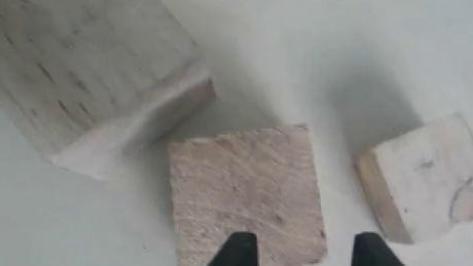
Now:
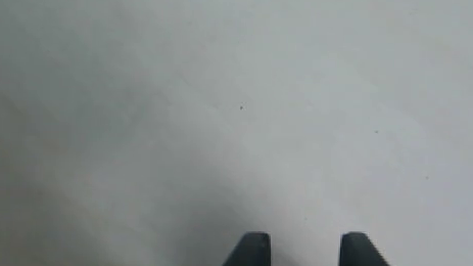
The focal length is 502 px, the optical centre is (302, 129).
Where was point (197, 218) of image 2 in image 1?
[340, 70]
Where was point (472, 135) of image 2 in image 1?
out of view
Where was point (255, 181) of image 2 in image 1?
[387, 54]
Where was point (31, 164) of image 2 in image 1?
[228, 3]
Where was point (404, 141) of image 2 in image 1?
out of view
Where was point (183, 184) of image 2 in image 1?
[333, 44]
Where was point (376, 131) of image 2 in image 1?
out of view
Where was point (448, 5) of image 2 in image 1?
out of view
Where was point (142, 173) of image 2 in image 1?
[305, 29]
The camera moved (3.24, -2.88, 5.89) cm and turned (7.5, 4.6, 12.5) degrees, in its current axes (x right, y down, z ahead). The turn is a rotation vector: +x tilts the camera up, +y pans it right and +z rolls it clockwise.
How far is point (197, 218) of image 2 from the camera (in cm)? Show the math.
Same point in image 1: (340, 70)
Lens distortion: small
With the camera's turn undone = (340, 70) rotated by (-7.5, -4.6, -12.5) degrees = (293, 133)
Shift in x = 293 - 197 = 96 px
Pixels from centre = 293 - 302 = -9 px
Depth = (focal length × move right - pixels from centre × move ahead) / shift = (502 × 3.24 - (-9) × 5.89) / 96 = (1626.48 - (-53.01)) / 96 = 1679.49 / 96 = 17.5 cm
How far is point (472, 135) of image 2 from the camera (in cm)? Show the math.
Same point in image 1: out of view, so can't triangulate
Depth ≈ 20.1 cm
